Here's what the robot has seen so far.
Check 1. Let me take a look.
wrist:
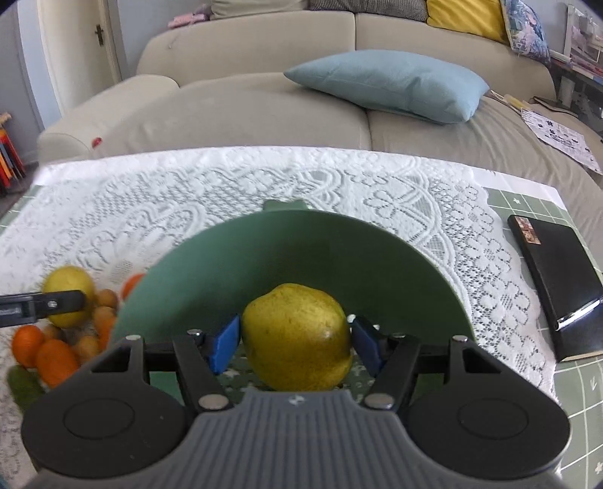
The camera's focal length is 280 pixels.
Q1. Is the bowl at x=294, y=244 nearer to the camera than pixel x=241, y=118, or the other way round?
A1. The bowl at x=294, y=244.

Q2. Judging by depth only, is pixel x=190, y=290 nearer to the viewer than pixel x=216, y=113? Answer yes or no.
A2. Yes.

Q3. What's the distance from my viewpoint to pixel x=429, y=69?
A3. 0.464 m.

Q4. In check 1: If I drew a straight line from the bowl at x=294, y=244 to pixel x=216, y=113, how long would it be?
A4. 0.516 m.

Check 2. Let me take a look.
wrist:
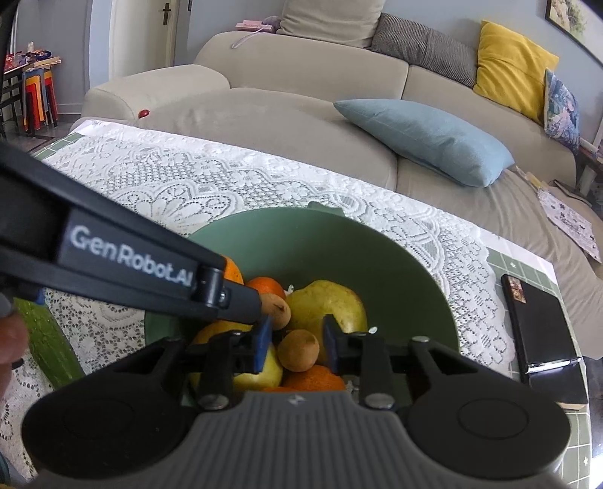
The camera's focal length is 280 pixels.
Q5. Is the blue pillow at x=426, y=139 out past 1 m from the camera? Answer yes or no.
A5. No.

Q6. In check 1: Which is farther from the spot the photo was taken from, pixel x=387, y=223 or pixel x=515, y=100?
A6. Pixel x=515, y=100.

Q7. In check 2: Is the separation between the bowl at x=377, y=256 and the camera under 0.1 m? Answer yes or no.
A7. No.

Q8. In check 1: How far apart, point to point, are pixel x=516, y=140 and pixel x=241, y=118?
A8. 0.649 m.

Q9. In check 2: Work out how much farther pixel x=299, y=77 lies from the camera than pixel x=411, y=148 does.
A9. 0.425 m.

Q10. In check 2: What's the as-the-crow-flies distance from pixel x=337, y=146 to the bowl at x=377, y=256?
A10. 0.443 m.

